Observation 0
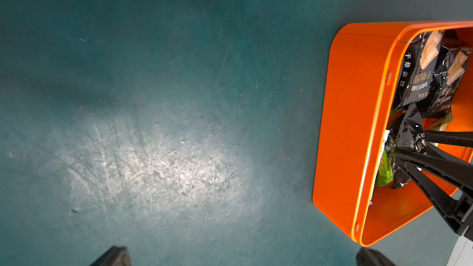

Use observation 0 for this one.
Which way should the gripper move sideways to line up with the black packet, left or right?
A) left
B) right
B)
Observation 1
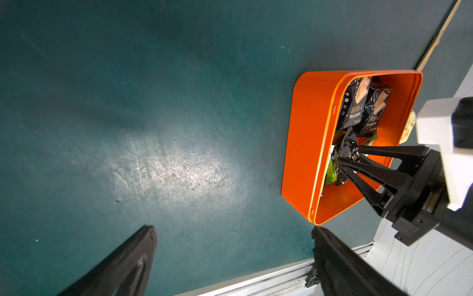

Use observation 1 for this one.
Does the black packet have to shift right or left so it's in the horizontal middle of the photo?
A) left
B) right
A)
